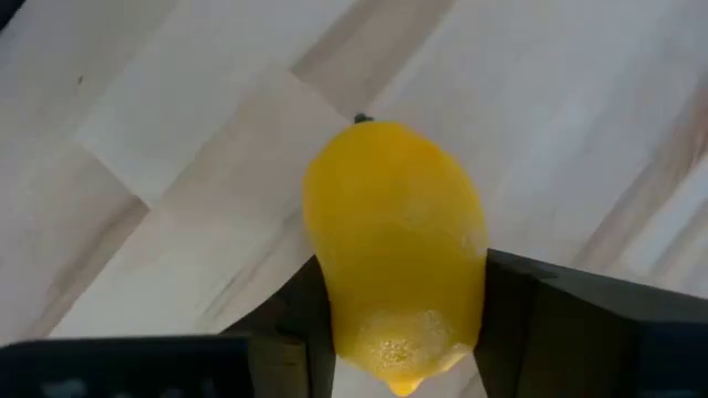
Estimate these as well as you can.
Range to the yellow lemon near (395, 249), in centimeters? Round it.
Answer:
8 cm
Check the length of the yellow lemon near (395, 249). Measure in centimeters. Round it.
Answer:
6 cm
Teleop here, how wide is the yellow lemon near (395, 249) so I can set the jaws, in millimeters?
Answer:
40 mm
